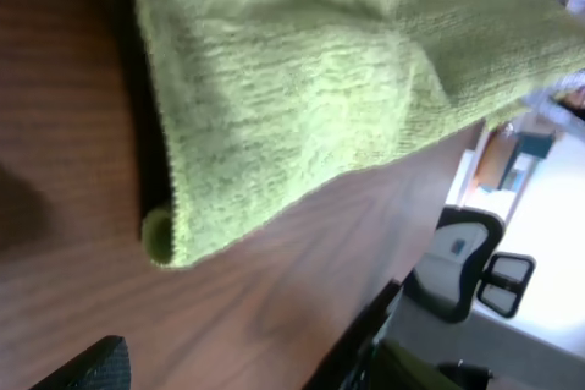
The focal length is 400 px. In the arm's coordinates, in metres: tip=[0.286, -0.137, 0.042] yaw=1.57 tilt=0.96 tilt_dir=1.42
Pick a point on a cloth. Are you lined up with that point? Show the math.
Cloth: at (314, 84)
Going straight down, the gripper lands at: (93, 265)
Gap right in the picture ≈ 0.086 m
Gap up in the picture ≈ 0.041 m
Picture right, in the arm's axes = (cos(yaw), sin(yaw)) = (cos(1.57), sin(1.57)) = (0.001, 1.000)
Picture up, in the arm's axes = (-sin(yaw), cos(yaw)) = (-1.000, 0.001)
Move = gap right × picture right + gap up × picture up = 0.086 × (0.001, 1.000) + 0.041 × (-1.000, 0.001) = (-0.041, 0.086) m
Target = tip + move = (0.286, -0.137) + (-0.041, 0.086) = (0.245, -0.051) m
Length of the move = √((-0.041)² + 0.086²) = 0.095 m
Lined up (within 0.02 m)? 0.095 ≥ 0.02, so no
